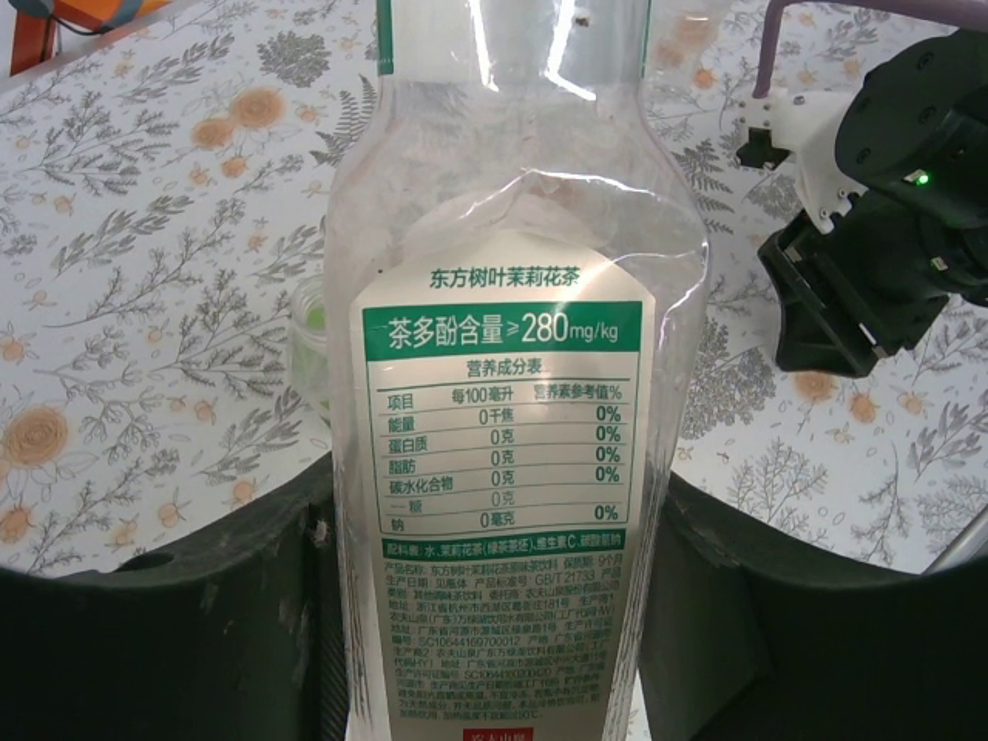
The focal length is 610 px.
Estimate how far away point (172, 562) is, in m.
0.073
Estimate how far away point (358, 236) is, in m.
0.087
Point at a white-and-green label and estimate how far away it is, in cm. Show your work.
Pixel: (502, 348)
Endpoints: (366, 486), (642, 486)
Span in the image = 642 - 366 = 276 px
Real span ≈ 4.2 cm
Depth = focal length · real span / span in the image = 610 · 4.2 / 276 = 9.3 cm
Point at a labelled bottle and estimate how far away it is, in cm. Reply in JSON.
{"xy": [516, 235], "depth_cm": 8.2}
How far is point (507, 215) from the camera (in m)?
0.082
